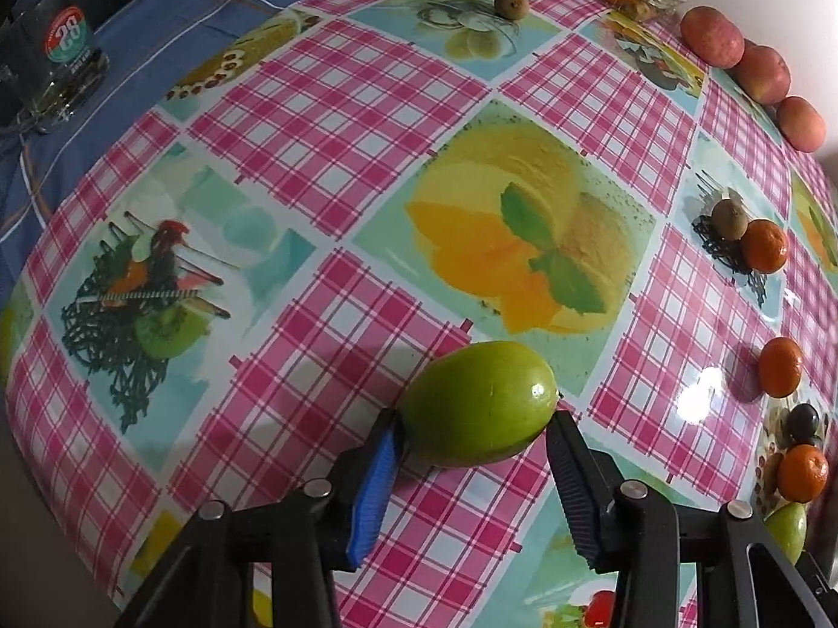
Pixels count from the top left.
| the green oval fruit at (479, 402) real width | 0.05 m |
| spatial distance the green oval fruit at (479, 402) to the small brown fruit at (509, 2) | 0.27 m |
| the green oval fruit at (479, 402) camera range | 0.10 m |
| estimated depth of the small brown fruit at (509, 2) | 0.19 m |
